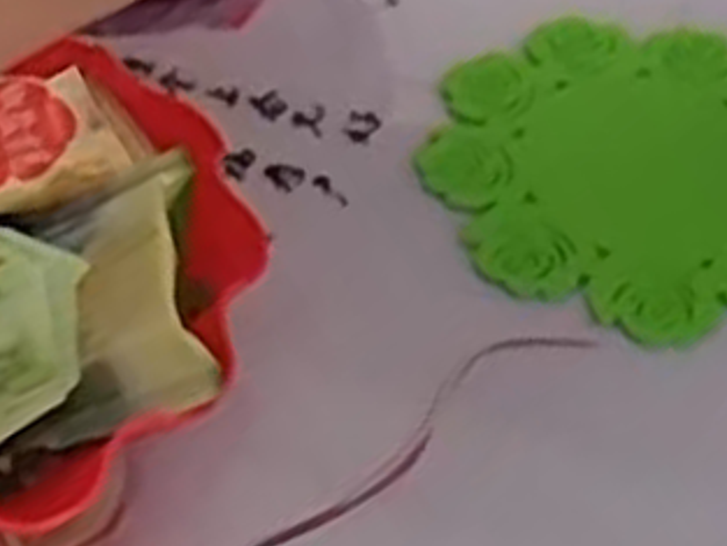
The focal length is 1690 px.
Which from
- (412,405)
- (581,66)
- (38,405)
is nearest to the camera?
(38,405)

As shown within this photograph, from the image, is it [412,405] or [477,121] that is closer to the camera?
[412,405]

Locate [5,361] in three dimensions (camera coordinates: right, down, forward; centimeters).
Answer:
(-10.7, 2.6, 50.2)

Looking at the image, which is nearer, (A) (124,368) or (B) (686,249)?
(A) (124,368)

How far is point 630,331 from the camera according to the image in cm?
59.5

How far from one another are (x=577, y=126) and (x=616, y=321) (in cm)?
10.1

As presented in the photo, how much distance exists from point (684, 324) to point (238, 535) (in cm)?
18.2

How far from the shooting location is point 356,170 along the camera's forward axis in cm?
64.1

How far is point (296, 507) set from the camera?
52.7cm

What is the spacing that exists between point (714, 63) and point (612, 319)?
150 mm

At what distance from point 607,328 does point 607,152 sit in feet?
0.299

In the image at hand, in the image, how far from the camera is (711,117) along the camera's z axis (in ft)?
2.211

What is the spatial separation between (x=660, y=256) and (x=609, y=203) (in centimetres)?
3.2

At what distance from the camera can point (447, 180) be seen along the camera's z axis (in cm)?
63.6

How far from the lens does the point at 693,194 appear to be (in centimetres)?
64.2

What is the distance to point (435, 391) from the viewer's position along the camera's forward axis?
1.846ft

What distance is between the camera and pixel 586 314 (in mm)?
597

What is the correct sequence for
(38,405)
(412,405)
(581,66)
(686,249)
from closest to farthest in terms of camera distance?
(38,405) → (412,405) → (686,249) → (581,66)

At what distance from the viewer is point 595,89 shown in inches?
26.76

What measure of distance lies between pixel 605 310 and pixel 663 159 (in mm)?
87

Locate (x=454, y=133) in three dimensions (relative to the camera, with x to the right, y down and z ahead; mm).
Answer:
(35, -54, 652)

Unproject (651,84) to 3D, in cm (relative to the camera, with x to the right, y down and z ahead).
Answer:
(11.6, -7.6, 68.4)

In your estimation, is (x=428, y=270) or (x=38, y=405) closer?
(x=38, y=405)
